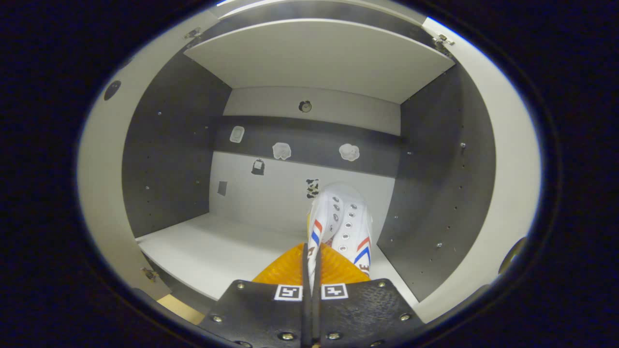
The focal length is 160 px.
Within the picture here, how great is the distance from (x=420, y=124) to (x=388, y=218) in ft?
0.870

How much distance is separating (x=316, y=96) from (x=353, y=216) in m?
0.340

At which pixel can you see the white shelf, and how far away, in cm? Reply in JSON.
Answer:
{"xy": [213, 247], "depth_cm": 23.8}

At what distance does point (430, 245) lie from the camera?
0.550ft

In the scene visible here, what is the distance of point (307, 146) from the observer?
1.177 feet

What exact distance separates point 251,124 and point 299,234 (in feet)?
1.141

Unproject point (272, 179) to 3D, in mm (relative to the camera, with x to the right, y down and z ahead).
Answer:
(-92, 4, 370)

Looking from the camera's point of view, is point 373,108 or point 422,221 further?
point 373,108

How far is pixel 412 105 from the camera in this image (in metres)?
0.273

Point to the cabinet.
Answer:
(170, 145)

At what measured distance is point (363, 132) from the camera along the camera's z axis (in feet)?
1.142

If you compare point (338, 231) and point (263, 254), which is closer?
point (338, 231)

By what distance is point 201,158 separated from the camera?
0.333 metres

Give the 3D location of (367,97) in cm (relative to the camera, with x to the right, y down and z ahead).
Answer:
(15.0, -24.0, 34.2)

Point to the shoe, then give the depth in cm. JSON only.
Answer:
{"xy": [341, 227], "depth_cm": 16.1}

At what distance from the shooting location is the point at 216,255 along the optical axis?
217 mm

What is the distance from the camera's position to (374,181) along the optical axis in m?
0.356

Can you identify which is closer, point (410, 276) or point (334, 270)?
point (334, 270)

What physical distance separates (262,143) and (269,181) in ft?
0.359

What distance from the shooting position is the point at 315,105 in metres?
0.351
